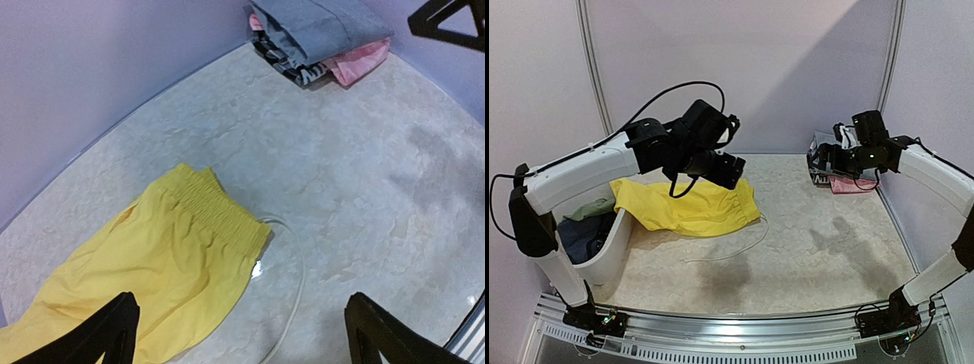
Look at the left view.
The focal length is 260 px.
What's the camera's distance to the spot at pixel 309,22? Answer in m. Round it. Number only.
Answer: 0.41
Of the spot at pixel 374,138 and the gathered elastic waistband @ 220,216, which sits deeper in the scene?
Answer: spot at pixel 374,138
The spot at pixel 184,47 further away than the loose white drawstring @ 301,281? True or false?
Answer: true
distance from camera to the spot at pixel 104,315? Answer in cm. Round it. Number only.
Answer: 7
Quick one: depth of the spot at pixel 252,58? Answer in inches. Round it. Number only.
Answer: 21
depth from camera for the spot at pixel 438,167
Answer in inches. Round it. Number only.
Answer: 14
